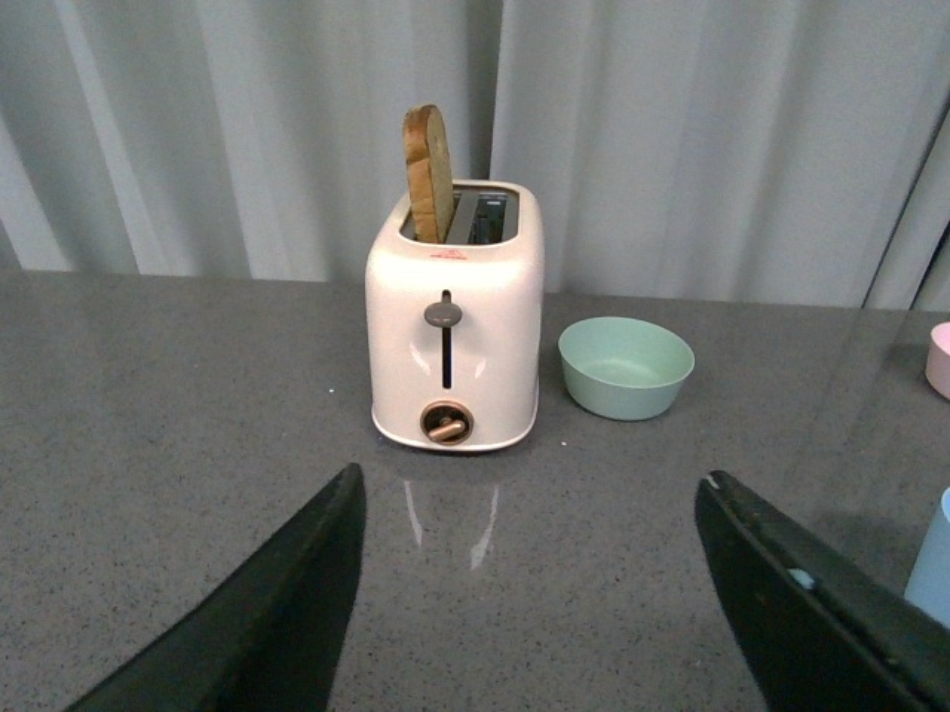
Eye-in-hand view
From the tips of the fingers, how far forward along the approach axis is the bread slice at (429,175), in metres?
About 0.355 metres.
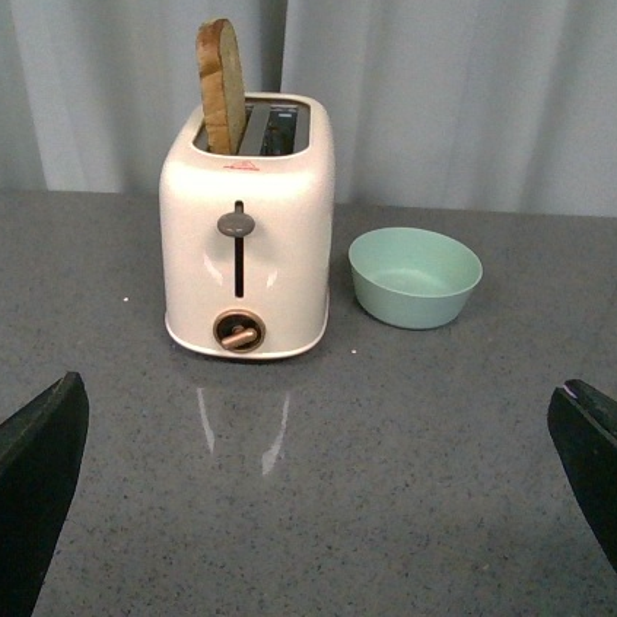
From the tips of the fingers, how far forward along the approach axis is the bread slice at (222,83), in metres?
About 0.357 metres.
